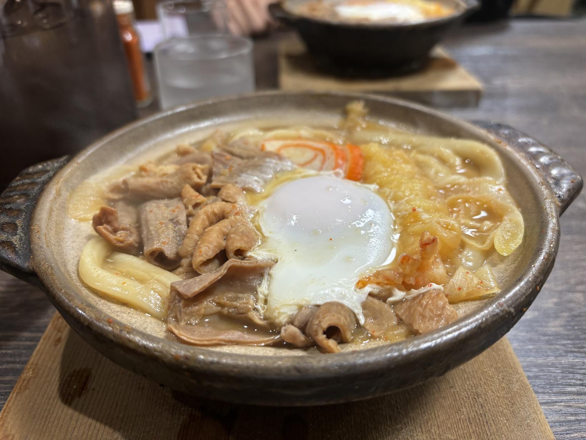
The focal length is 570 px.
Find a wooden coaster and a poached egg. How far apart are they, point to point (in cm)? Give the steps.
Wooden coaster: at (407, 87), depth ≈ 41.1 cm
Poached egg: at (322, 243), depth ≈ 21.7 cm
Difference across the image ≈ 12.6 cm
Depth difference = 41.1 - 21.7 = 19.4 cm
Total distance = sqrt(difference across the image^2 + depth difference^2) = sqrt(12.6^2 + 19.4^2) = 23.1 cm
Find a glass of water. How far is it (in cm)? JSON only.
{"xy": [202, 68], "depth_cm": 37.4}
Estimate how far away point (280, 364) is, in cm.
16.1
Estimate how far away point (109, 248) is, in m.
0.219
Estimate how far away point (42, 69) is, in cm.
28.4
